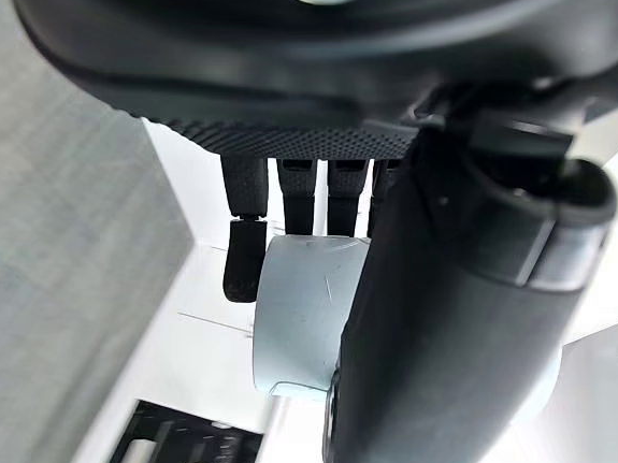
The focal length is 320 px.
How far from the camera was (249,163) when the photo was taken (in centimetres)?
12.6

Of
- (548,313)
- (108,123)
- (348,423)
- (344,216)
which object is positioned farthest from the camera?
(108,123)

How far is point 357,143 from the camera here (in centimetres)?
8.5

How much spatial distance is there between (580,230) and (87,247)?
135.1 centimetres

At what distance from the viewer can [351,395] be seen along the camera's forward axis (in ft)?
0.192

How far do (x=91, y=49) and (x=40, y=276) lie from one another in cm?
121.7

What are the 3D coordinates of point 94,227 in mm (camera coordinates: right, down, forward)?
(-738, -12, 1137)

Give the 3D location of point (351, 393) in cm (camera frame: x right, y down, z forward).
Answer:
(0.8, 3.1, 5.9)

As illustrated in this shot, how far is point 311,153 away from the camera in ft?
0.315

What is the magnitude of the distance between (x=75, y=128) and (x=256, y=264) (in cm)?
110.1

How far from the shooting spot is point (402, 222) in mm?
47

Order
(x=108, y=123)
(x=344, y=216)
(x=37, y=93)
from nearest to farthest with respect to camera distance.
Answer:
(x=344, y=216) < (x=37, y=93) < (x=108, y=123)

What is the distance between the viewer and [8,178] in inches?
32.32

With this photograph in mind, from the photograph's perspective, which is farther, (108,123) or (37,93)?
(108,123)

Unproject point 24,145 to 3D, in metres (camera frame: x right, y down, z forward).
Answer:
(-0.712, -0.213, 0.840)

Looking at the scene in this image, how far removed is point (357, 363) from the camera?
0.193 feet

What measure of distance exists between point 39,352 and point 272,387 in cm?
130.5

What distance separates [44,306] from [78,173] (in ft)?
1.408

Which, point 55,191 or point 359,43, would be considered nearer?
point 359,43

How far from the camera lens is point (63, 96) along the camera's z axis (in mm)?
910

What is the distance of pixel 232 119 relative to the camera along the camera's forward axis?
6.2 cm

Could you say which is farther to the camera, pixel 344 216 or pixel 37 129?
pixel 37 129

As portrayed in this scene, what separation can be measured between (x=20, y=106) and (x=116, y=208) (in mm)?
466
